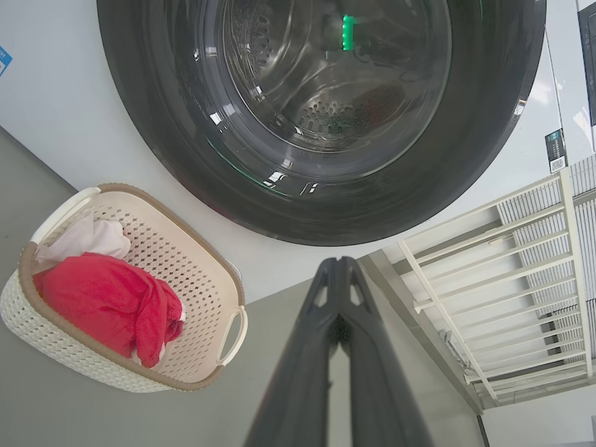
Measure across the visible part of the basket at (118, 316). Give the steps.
True size ≈ 25.0 cm
Edges: (81, 373), (182, 222)
Size in the image = √((182 − 81)² + (373 − 222)²) = 182 px
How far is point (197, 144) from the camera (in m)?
0.40
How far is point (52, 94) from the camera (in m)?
0.38
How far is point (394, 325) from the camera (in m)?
1.76
